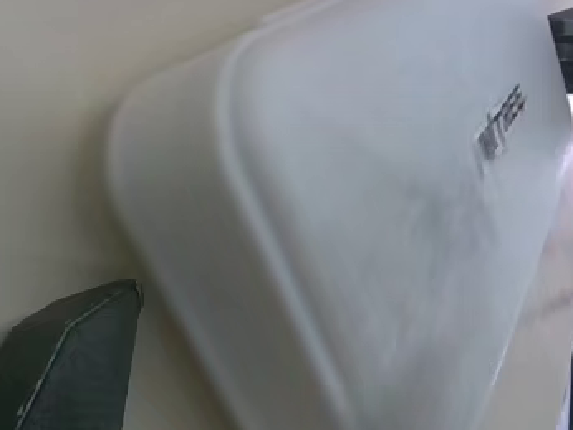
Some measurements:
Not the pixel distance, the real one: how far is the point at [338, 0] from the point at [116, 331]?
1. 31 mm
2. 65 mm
2
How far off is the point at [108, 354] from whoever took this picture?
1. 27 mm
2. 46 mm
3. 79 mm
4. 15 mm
3
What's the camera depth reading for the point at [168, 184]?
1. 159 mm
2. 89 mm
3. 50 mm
2
